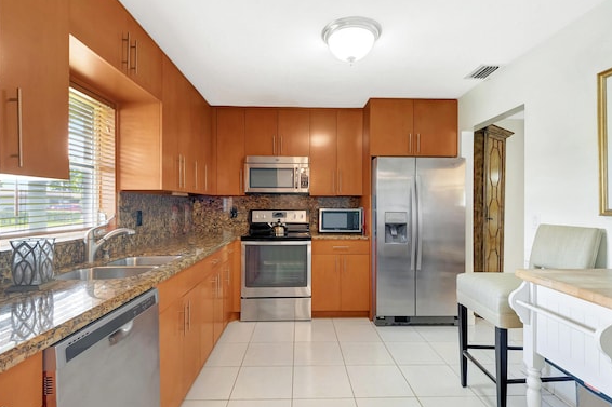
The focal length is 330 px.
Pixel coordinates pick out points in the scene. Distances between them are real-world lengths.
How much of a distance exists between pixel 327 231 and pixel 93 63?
270cm

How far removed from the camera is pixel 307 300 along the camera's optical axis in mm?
3420

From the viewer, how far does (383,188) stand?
3.28m

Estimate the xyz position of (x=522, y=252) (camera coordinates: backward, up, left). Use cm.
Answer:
(-404, -61, -269)

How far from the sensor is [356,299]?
3.48m

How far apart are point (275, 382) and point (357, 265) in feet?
5.20

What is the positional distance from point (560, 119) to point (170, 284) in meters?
2.49

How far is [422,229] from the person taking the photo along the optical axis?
3262 mm

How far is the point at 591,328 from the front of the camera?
1.15 metres

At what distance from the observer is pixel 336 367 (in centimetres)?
241

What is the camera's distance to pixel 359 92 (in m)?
3.22

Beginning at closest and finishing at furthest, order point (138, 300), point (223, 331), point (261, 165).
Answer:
point (138, 300) → point (223, 331) → point (261, 165)

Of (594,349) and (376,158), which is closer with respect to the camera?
(594,349)

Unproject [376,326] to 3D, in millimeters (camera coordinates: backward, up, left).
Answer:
(-3266, -1242, -714)

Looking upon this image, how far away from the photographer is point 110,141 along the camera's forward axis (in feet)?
7.48

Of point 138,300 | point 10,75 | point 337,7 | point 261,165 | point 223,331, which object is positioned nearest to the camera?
point 10,75

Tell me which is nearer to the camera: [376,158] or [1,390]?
[1,390]

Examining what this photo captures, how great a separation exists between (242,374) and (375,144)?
2.45 m

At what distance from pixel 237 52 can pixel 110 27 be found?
2.87 feet

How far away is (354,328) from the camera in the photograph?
10.5ft

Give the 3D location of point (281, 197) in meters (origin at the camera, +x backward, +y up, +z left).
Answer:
(-3.96, 0.08, 0.29)

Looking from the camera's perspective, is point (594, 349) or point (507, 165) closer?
point (594, 349)

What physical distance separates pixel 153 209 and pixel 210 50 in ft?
4.79
